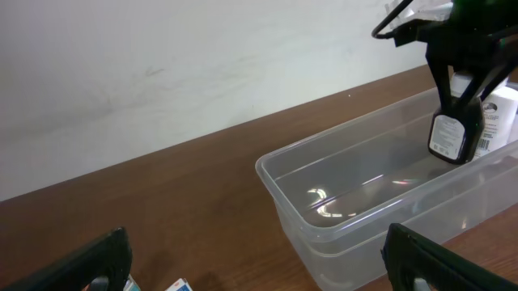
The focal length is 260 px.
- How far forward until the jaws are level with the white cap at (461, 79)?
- The white cap at (461, 79) is 20.2 centimetres ahead.
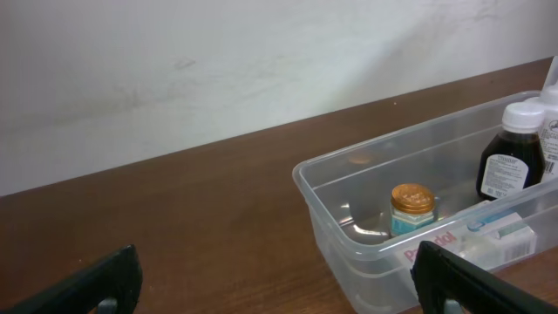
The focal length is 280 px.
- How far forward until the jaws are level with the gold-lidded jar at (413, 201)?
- The gold-lidded jar at (413, 201) is 16.1 centimetres ahead.
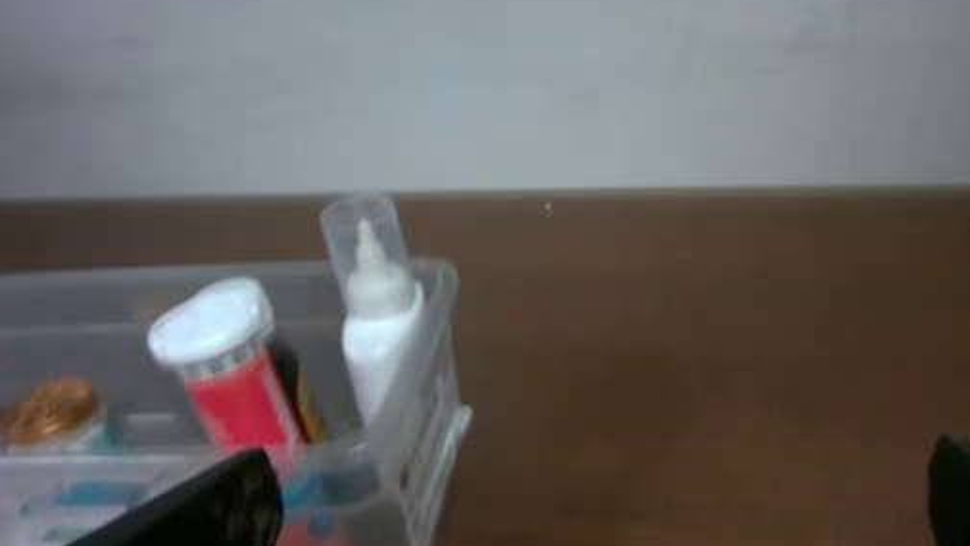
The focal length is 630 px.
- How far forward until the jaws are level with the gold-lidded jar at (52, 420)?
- The gold-lidded jar at (52, 420) is 17.0 centimetres ahead.
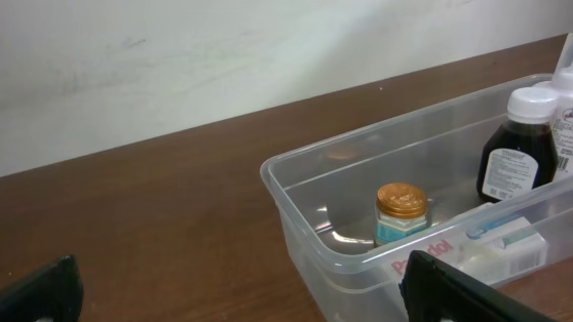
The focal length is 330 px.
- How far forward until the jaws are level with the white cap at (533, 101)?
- The white cap at (533, 101) is 18.7 centimetres ahead.
